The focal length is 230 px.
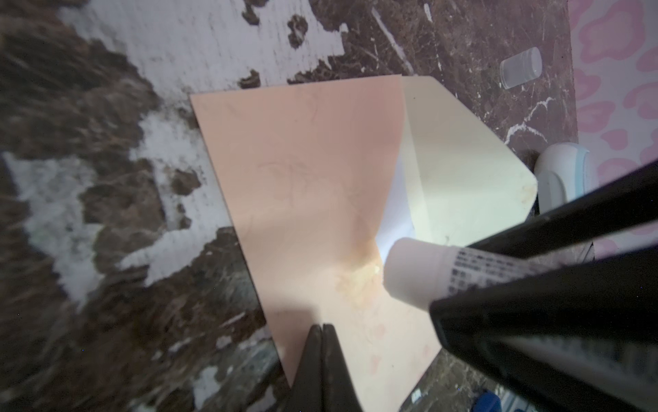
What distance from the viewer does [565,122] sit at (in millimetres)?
369

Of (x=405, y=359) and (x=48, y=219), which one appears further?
(x=405, y=359)

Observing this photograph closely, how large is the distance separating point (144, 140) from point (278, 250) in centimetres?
5.4

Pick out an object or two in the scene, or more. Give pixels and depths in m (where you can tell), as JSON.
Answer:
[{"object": "letter", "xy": [397, 214], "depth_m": 0.126}, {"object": "clear cap", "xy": [520, 68]}, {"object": "white printed glue stick", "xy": [416, 271], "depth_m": 0.080}]

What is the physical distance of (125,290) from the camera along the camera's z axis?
0.213 feet

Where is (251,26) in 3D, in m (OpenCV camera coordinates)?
(-0.026, -0.063, 0.087)

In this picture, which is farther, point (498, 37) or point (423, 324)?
point (498, 37)

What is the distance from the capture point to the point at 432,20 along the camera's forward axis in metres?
0.16

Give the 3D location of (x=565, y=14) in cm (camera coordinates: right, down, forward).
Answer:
(40.9, -29.6, 38.3)

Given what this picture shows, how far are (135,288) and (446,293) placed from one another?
9.2cm

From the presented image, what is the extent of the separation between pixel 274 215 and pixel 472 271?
6.8 cm

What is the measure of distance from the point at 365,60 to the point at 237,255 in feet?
0.36

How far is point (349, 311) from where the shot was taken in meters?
0.11

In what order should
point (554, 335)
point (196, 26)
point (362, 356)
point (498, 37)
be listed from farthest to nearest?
point (498, 37) > point (362, 356) > point (196, 26) > point (554, 335)

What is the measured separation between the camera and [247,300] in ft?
0.27

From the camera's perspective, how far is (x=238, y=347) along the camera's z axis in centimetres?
8.1

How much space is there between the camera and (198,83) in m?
0.08

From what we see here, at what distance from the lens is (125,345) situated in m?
0.07
